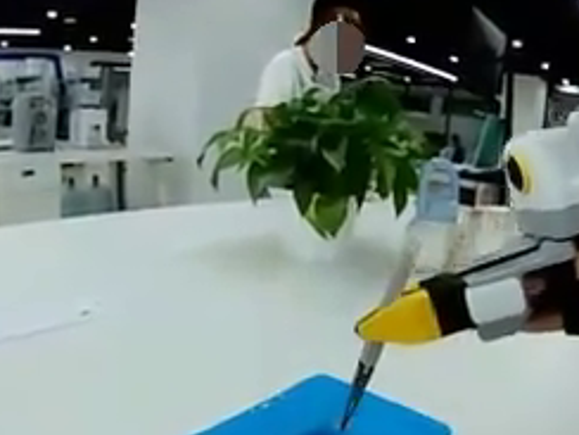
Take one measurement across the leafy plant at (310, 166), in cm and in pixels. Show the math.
True span ≈ 31.3 cm
Endpoints: (247, 189), (413, 130)
Apparent span = √((413 − 247)² + (189 − 130)²) = 176 px
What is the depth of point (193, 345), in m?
0.546
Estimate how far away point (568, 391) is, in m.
0.479
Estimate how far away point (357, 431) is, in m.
0.375
